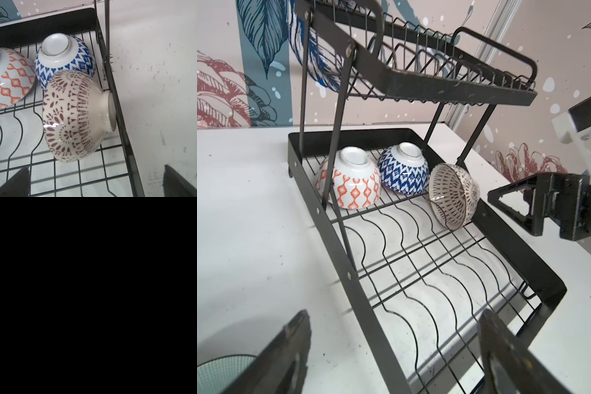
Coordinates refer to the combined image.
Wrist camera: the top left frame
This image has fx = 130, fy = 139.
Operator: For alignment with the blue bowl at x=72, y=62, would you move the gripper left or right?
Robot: left
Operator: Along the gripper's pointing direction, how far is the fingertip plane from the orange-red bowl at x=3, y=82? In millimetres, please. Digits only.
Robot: 140
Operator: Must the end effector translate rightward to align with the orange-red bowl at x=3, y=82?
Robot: no
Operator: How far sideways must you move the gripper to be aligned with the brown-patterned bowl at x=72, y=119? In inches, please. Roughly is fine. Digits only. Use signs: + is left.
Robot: +1
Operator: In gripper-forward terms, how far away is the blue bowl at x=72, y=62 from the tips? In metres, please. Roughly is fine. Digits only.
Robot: 0.15
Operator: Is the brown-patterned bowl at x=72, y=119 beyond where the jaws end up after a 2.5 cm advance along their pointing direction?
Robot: yes
